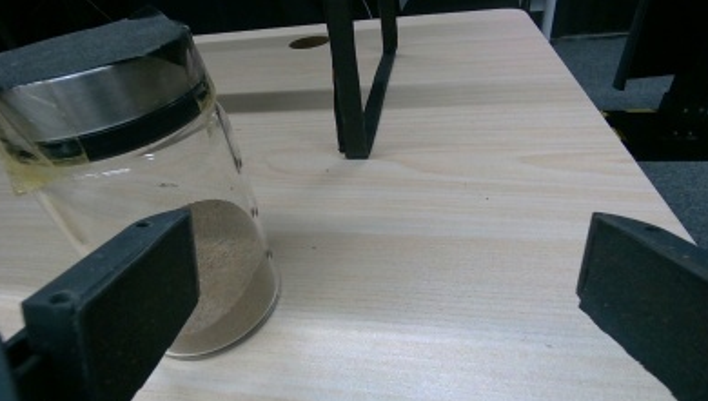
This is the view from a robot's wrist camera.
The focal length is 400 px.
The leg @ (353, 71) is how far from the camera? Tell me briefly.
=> It's roughly 20.5 cm from the lens.
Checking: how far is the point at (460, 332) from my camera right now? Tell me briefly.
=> It's 14.3 cm away.
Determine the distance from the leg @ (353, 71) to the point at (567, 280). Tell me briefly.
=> The distance is about 13.9 cm.
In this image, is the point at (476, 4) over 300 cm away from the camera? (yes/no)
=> no
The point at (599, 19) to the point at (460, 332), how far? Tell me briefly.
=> About 242.9 cm, straight-line.
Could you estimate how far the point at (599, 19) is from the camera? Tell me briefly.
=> Roughly 200.4 cm from the viewpoint.
